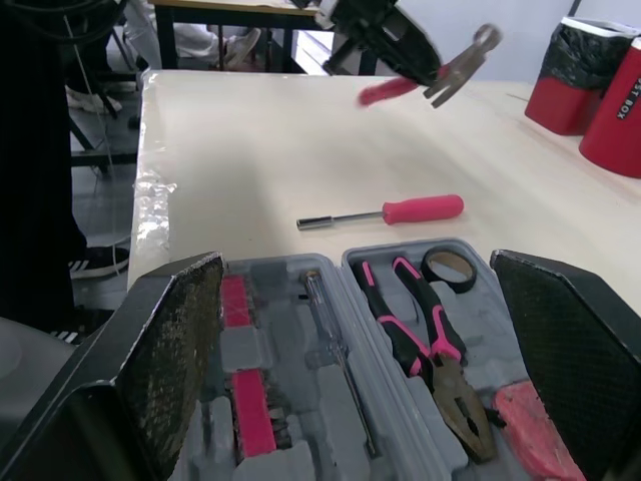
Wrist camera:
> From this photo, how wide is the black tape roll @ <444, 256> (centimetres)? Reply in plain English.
The span of the black tape roll @ <444, 256> from edge to edge is 4.1 centimeters.
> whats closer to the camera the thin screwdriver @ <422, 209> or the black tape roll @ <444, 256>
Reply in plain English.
Of the thin screwdriver @ <422, 209> and the black tape roll @ <444, 256>, the shallower in depth is the black tape roll.
